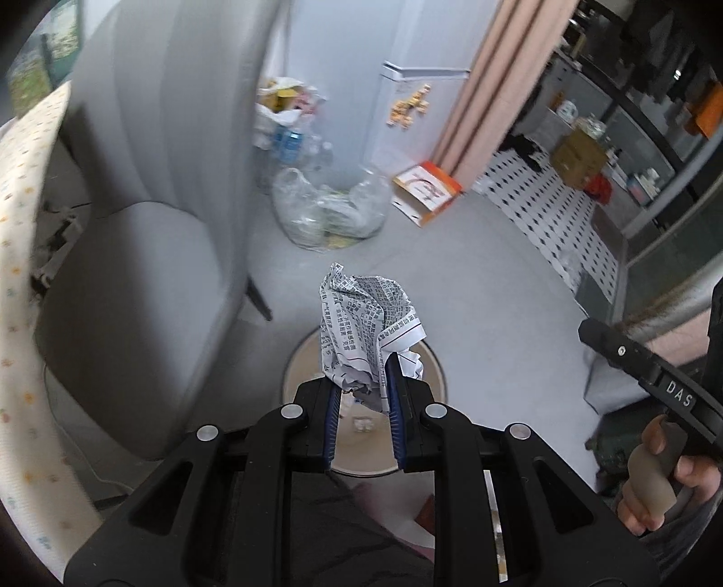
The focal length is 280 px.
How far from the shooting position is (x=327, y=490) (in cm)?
23.1

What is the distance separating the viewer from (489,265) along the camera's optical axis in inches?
42.22

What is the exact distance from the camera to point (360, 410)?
0.552m

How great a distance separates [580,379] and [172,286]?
146.0 centimetres

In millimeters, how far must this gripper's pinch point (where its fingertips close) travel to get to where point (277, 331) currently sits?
716

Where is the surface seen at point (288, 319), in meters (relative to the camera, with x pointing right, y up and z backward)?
(-0.219, -0.091, -0.818)

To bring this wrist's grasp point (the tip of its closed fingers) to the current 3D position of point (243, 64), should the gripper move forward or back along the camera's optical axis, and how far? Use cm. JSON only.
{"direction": "forward", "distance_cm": 2.6}

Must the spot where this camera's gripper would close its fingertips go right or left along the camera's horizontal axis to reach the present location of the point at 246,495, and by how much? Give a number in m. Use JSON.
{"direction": "left", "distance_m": 0.024}

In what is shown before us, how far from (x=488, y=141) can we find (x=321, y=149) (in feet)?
2.152

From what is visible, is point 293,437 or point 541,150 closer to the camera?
point 293,437

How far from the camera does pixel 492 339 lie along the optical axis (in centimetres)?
92.2

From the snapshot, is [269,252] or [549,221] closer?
[269,252]

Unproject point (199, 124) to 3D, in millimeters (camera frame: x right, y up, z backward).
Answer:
(-195, 198, -249)

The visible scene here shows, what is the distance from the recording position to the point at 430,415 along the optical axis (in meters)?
0.072

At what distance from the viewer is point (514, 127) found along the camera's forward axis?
1529 mm

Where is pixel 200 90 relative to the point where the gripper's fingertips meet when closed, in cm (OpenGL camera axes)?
(-18.7, 26.6, -9.0)

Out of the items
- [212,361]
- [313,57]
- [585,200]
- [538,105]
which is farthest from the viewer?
[585,200]

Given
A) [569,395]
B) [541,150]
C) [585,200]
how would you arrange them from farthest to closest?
1. [541,150]
2. [585,200]
3. [569,395]

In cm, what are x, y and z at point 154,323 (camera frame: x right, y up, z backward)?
(-30.2, -5.1, -32.2)

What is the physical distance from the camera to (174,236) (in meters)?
0.388

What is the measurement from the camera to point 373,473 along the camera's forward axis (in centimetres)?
32.1

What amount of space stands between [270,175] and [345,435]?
849 millimetres

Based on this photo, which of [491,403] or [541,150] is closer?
[491,403]

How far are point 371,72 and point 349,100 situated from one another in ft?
0.447

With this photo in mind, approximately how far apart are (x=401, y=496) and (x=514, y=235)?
3.998ft

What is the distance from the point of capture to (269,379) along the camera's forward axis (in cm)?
73.0

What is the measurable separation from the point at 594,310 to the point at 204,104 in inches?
68.21
